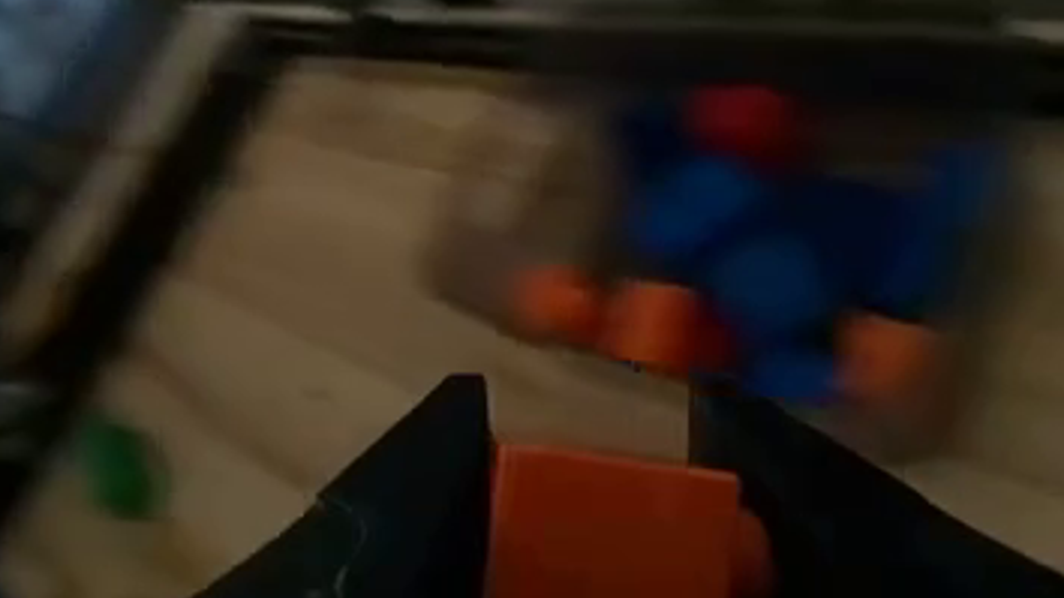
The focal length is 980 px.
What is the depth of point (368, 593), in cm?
6.0
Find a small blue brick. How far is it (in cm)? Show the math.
Position in the image: (773, 299)
Edge pixels: (713, 308), (822, 265)
Size in pixels = √((822 - 713)² + (308 - 265)²) = 117 px
Physical size ≈ 4.0 cm
Depth = focal length × physical size / size in pixels = 980 × 4.0 / 117 = 33.5 cm
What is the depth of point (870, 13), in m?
0.337
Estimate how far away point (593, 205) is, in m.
0.455
